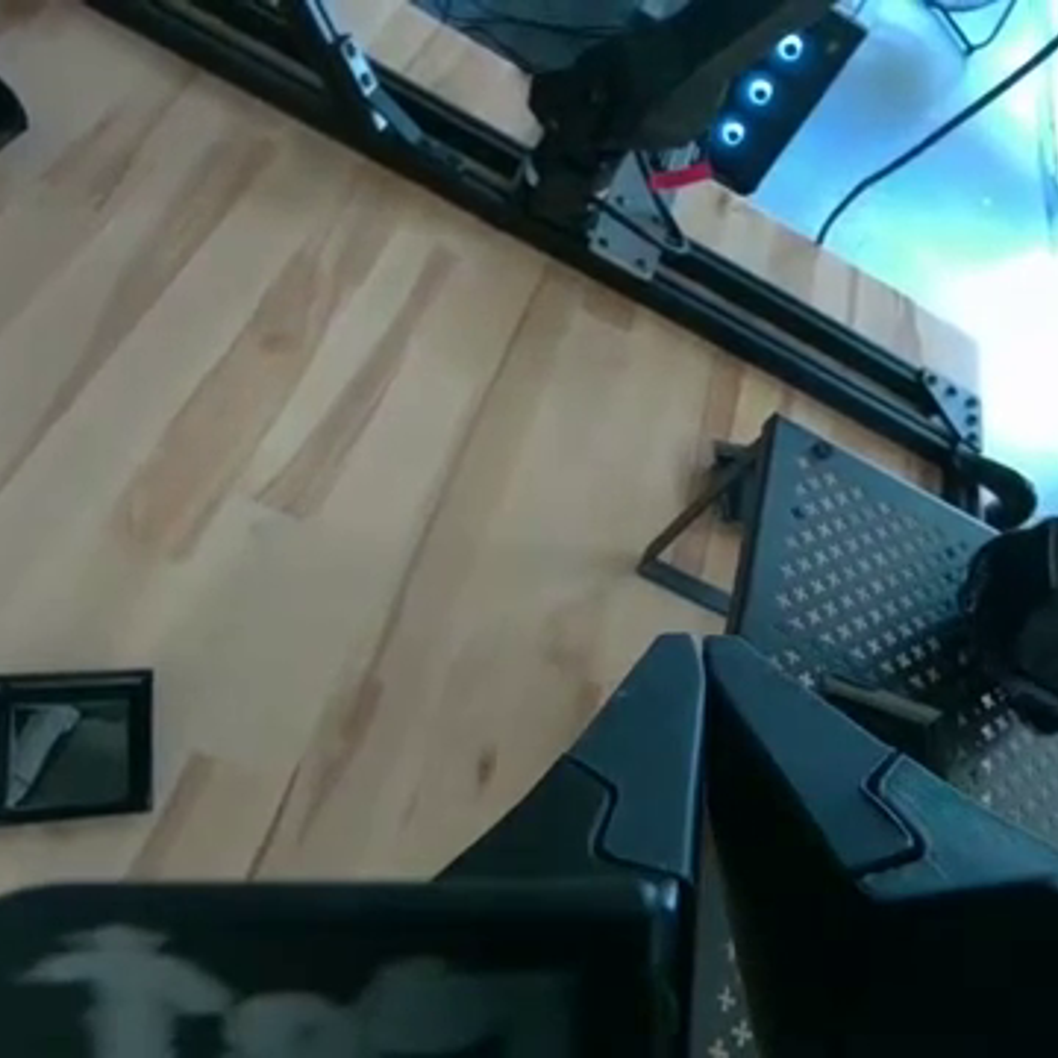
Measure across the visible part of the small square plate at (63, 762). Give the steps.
True size: about 5.9 cm
Edges: (61, 674), (61, 818)
Apparent size = 818 - 674 = 144 px
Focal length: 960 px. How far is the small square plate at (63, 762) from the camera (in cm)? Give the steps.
Depth = focal length * true size / apparent size = 960 * 5.9 / 144 = 39.3 cm
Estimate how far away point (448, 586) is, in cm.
51.6
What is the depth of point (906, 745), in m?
0.397
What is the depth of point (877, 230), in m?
2.651
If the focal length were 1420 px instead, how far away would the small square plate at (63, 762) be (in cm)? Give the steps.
Depth = focal length * true size / apparent size = 1420 * 5.9 / 144 = 58.2 cm
